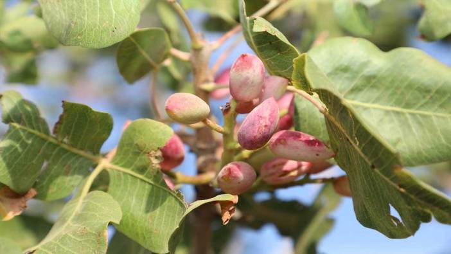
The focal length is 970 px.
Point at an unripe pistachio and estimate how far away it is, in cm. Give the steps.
Pixel: (299, 146)
Edge pixels: (269, 141), (334, 154)
Size in pixels = sqrt((334 - 269)^2 + (154 - 141)^2) = 66 px
Actual size ≈ 2.1 cm
Depth = focal length * actual size / size in pixels = 970 * 2.1 / 66 = 30.9 cm
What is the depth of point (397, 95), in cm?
32.6
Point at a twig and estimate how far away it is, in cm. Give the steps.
Pixel: (155, 94)
Edge pixels: (153, 71), (157, 119)
Size in pixels = sqrt((157 - 153)^2 + (119 - 71)^2) = 48 px
Actual size ≈ 2.0 cm
Depth = focal length * actual size / size in pixels = 970 * 2.0 / 48 = 40.4 cm
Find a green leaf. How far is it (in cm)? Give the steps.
Pixel: (142, 53)
Edge pixels: (120, 72), (165, 32)
Size in pixels = sqrt((165 - 120)^2 + (72 - 32)^2) = 60 px
Actual size ≈ 2.3 cm
Depth = focal length * actual size / size in pixels = 970 * 2.3 / 60 = 37.2 cm
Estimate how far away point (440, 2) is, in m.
0.343
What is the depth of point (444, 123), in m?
0.316
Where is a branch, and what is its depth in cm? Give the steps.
Pixel: (290, 184)
Edge pixels: (250, 189), (336, 178)
Size in pixels = sqrt((336 - 250)^2 + (189 - 178)^2) = 87 px
Actual size ≈ 3.2 cm
Depth = focal length * actual size / size in pixels = 970 * 3.2 / 87 = 35.7 cm
